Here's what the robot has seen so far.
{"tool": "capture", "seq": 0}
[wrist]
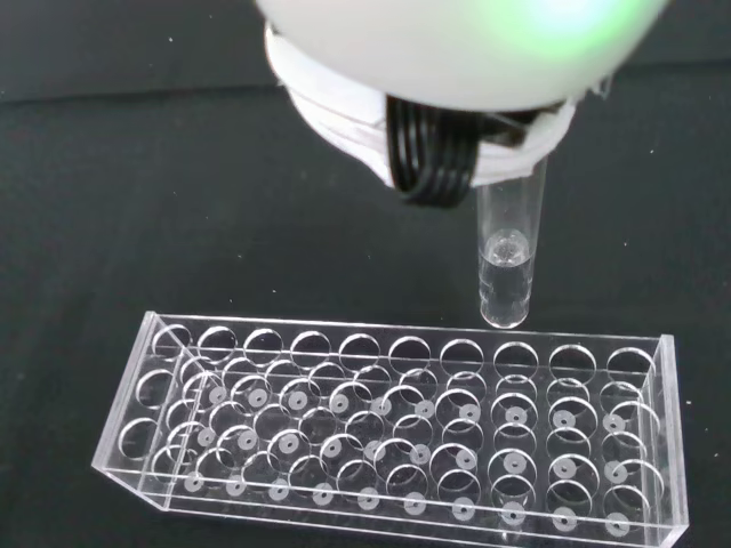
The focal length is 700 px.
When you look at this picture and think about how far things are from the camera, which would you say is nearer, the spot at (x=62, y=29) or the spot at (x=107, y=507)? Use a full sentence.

Between the spot at (x=62, y=29) and the spot at (x=107, y=507), the lens is nearest to the spot at (x=107, y=507).

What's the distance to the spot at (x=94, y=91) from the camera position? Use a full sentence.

Looking through the camera, the spot at (x=94, y=91) is about 568 mm away.

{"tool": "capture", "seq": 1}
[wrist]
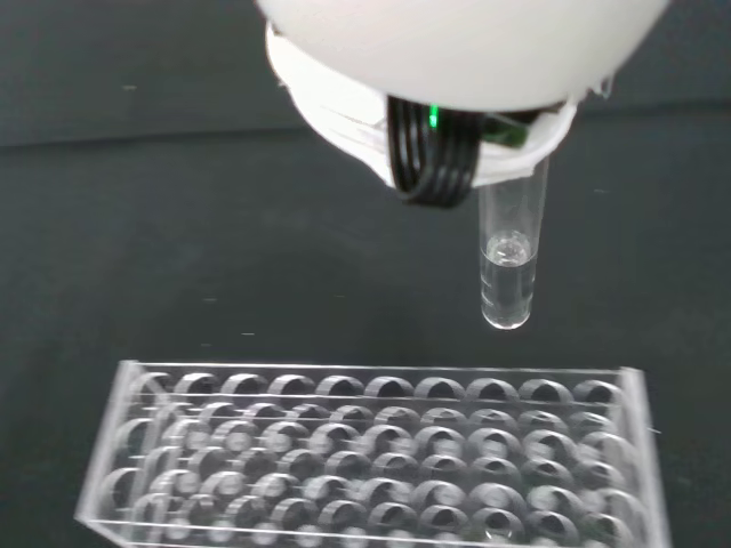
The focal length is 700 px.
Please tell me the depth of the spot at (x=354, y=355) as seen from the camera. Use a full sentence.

Relative to the camera, the spot at (x=354, y=355) sits at a depth of 423 mm.

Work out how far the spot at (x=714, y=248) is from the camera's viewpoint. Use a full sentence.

The estimated depth of the spot at (x=714, y=248) from the camera is 437 mm.

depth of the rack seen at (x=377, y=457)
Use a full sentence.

The distance from the camera to the rack seen at (x=377, y=457) is 382 mm.

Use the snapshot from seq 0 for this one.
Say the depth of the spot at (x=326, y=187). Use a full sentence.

Relative to the camera, the spot at (x=326, y=187) sits at a depth of 475 mm.

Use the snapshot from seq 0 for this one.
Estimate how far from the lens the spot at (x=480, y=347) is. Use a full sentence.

The depth of the spot at (x=480, y=347) is 389 mm.

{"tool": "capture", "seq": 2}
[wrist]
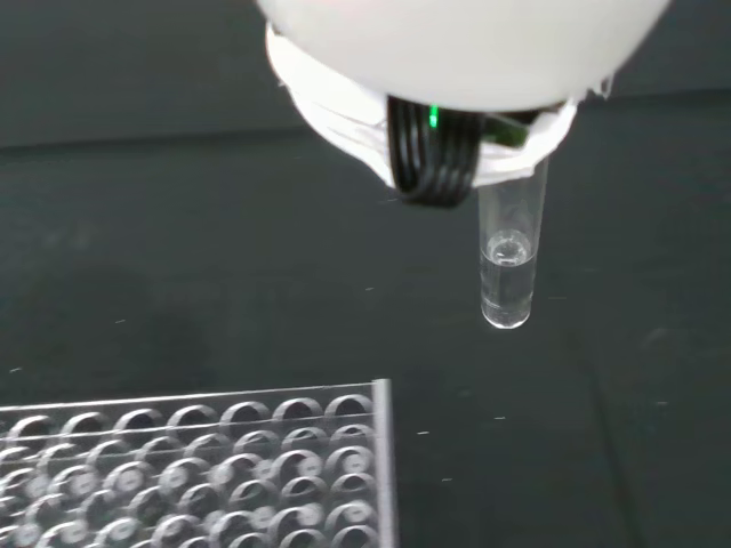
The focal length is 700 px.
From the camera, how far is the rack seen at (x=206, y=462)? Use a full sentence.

In camera coordinates, the rack seen at (x=206, y=462) has a depth of 376 mm.

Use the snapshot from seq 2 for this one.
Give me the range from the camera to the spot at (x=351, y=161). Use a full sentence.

The camera depth at the spot at (x=351, y=161) is 501 mm.

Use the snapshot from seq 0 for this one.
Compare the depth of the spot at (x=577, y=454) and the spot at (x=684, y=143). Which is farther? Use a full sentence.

Of the spot at (x=577, y=454) and the spot at (x=684, y=143), the more remote from the camera is the spot at (x=684, y=143).

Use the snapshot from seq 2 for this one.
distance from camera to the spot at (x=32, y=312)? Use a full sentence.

Along the camera's viewing axis, the spot at (x=32, y=312) is 433 mm out.

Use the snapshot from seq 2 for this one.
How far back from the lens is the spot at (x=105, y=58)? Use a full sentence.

The spot at (x=105, y=58) is at a depth of 564 mm.

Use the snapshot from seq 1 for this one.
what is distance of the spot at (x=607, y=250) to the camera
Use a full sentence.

The spot at (x=607, y=250) lies at roughly 445 mm from the camera.

